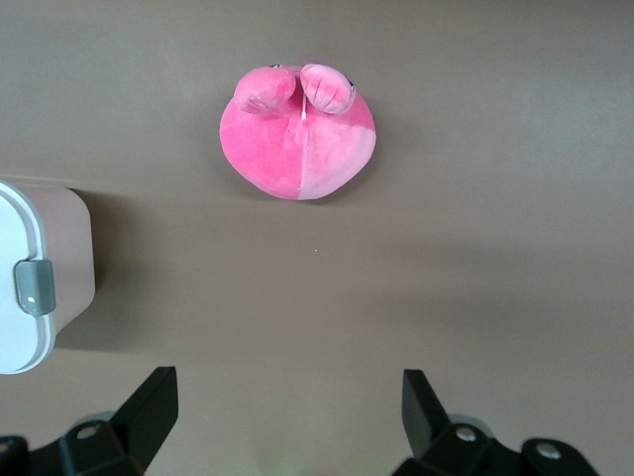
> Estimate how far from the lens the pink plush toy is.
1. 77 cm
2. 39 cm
2
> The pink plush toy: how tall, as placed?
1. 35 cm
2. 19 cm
2
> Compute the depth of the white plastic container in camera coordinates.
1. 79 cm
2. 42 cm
2
